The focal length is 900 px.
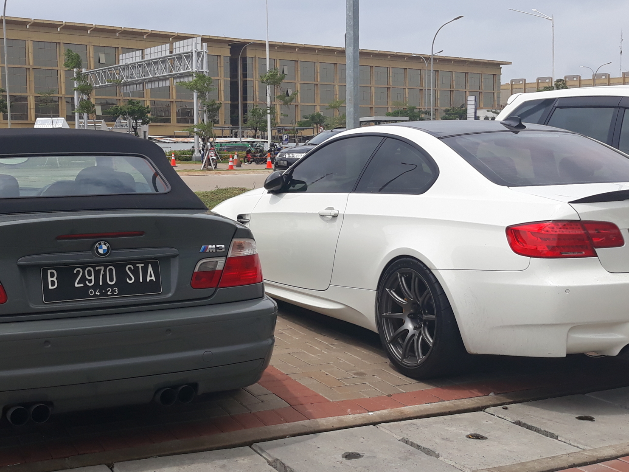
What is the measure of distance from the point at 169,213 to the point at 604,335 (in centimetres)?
226

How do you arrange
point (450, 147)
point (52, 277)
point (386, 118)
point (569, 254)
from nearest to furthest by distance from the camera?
point (52, 277), point (569, 254), point (450, 147), point (386, 118)

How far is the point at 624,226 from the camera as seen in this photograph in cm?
459

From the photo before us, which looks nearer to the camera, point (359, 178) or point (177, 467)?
point (177, 467)

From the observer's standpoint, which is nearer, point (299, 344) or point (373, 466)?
point (373, 466)

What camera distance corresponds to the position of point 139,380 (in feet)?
12.6

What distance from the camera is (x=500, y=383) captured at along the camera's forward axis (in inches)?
208

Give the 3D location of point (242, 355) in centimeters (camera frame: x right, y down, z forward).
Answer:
(-33, 54, 410)

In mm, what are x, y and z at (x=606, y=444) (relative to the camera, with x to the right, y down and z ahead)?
(1369, 977, 4249)

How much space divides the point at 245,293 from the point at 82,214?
85cm

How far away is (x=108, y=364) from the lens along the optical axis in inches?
148

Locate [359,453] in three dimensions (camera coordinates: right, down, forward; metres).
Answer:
(0.20, 0.99, 4.08)

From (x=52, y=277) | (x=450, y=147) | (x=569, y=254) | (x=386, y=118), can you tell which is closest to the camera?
(x=52, y=277)

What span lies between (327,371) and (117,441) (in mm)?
1643

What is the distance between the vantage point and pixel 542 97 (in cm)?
801

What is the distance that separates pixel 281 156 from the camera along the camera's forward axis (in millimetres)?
36475

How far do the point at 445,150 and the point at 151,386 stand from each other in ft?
8.19

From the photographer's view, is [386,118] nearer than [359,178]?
No

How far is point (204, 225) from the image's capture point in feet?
13.5

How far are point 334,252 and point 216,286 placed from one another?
6.38 feet

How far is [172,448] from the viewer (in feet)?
13.4

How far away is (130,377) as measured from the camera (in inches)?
150

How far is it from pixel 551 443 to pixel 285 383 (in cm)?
158
